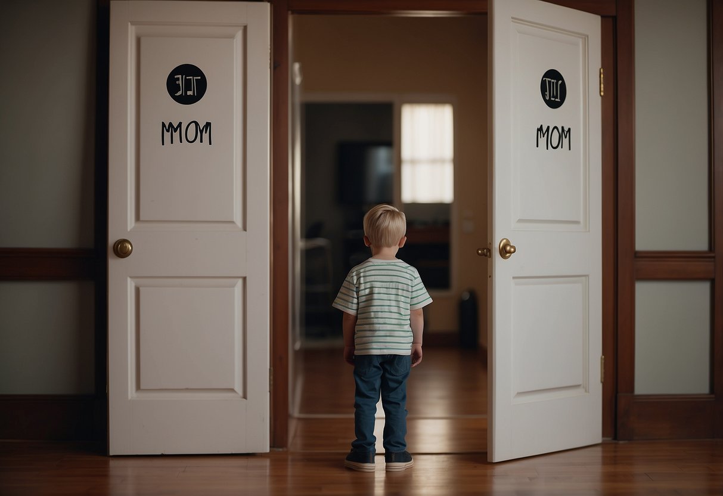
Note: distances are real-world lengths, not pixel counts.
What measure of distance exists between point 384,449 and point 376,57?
13.7 feet

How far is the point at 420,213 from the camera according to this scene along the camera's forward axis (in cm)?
716

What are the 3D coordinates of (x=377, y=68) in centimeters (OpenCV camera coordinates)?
(15, -173, 577)

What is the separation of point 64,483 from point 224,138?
59.3 inches

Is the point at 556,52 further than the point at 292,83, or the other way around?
the point at 292,83

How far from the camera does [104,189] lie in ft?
9.07

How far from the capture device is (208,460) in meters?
2.54

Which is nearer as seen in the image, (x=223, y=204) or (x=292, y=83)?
(x=223, y=204)

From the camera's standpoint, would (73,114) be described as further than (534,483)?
Yes

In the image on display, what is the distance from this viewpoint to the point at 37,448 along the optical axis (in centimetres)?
266

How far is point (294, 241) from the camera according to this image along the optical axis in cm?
408

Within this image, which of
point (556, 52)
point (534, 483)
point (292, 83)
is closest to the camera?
point (534, 483)

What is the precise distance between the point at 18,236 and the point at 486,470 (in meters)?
2.31

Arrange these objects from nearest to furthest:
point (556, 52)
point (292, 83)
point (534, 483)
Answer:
1. point (534, 483)
2. point (556, 52)
3. point (292, 83)

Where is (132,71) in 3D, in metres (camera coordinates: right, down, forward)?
(-0.99, -0.76, 2.59)

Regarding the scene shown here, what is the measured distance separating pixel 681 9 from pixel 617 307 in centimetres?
147

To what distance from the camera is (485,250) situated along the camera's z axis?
2.55 metres

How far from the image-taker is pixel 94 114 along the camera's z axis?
2752 mm

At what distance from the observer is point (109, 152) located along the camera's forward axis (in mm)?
2570

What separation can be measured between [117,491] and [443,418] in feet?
5.55

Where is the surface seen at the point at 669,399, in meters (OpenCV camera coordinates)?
(1.47, 0.72, 2.86)

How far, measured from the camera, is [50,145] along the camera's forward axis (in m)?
2.75

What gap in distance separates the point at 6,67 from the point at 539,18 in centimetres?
240
